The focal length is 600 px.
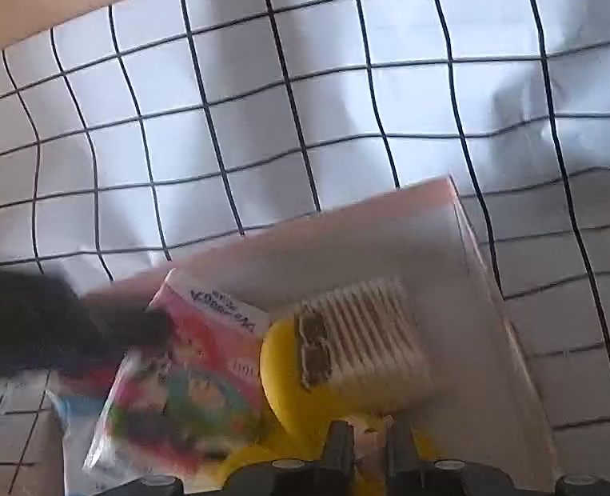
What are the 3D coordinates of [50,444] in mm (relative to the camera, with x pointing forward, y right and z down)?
(323, -157, 114)

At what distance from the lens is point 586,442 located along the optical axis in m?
0.217

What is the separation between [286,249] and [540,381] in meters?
0.134

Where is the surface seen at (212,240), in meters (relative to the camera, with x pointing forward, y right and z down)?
(0.352, -0.055, -0.005)

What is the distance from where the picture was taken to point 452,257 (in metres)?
0.290

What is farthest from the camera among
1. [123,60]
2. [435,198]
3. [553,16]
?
[123,60]

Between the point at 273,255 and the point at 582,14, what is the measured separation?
18.2 cm

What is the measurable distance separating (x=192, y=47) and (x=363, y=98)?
0.313 feet

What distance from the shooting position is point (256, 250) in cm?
28.9

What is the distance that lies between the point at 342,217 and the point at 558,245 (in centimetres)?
11.8

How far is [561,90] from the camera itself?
254mm

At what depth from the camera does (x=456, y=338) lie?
27.1 cm

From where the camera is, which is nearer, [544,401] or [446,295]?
[544,401]

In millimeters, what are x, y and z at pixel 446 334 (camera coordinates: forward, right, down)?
(275, 67, 41)

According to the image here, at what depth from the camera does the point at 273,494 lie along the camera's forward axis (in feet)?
0.278

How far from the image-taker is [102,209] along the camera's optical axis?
366mm

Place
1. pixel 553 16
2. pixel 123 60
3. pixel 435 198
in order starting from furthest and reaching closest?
pixel 123 60, pixel 435 198, pixel 553 16

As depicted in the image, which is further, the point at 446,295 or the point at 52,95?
the point at 52,95

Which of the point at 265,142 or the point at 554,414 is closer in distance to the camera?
the point at 554,414

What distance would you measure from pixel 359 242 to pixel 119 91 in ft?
0.551

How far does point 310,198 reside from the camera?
1.139ft

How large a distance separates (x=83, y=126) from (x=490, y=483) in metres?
0.339

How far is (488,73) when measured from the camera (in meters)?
0.264
